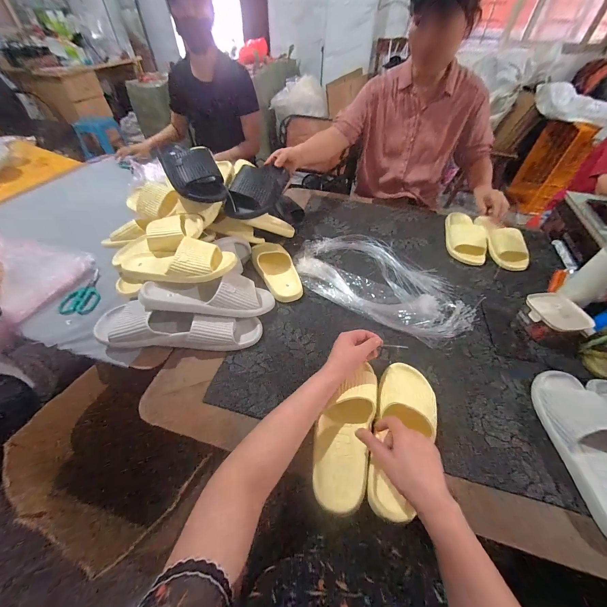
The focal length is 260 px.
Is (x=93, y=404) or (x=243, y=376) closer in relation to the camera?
(x=243, y=376)

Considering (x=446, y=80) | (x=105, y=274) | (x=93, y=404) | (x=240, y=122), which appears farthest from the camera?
(x=240, y=122)

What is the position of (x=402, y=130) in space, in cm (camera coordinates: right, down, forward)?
(37.3, -65.2, 100.1)

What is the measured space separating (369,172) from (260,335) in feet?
2.783

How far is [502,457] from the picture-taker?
46.4 centimetres

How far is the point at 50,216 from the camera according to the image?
0.857m

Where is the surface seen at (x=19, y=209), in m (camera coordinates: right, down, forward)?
(-0.828, -0.272, 0.772)

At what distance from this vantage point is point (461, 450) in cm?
47.4

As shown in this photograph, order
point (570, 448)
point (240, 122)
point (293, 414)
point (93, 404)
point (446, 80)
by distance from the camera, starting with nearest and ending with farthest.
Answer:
point (293, 414) → point (570, 448) → point (93, 404) → point (446, 80) → point (240, 122)

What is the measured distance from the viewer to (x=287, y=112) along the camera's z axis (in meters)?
2.226

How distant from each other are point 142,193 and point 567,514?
110.3 centimetres

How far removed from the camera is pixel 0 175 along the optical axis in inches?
41.51

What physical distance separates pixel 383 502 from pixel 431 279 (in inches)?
22.18

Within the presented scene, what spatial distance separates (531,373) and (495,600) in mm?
424

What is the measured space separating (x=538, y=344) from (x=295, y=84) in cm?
268.1

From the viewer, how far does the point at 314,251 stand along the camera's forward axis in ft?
2.665

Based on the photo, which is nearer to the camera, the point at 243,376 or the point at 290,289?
the point at 243,376

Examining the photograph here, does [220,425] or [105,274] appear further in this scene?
[105,274]

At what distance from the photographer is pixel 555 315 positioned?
1.934ft

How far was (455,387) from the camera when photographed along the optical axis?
21.48 inches

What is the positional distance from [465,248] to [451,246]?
47 mm

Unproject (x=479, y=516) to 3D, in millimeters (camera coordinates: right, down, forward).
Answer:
(292, 355, 441)

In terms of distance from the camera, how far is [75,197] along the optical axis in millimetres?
939
